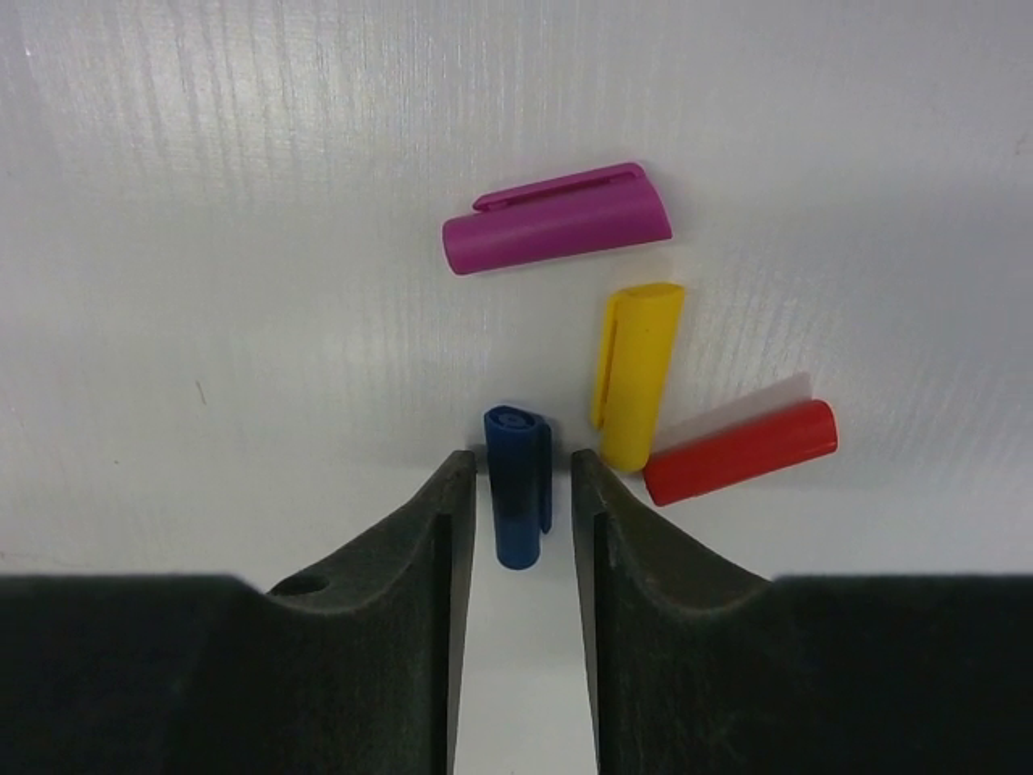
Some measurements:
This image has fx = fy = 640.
If the photo were rotated 90 degrees clockwise, would the red cap at (798, 435) appear below or above the blue cap at (518, 435)?
below
If the picture were gradually cropped from its right side, which of the yellow cap at (639, 330) or the red cap at (798, 435) would survive longer?
the yellow cap
